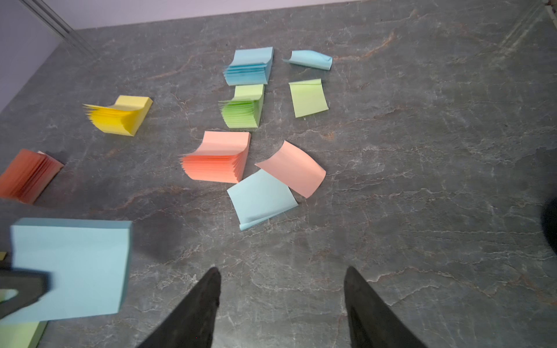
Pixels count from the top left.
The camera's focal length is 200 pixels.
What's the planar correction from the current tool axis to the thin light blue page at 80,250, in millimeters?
To line the gripper up with the thin light blue page at 80,250 in its own frame, it should move 166 mm left and 40 mm down.
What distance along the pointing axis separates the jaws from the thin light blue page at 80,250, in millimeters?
In the pointing direction, the distance still to close between the jaws and the thin light blue page at 80,250 is 52 mm.
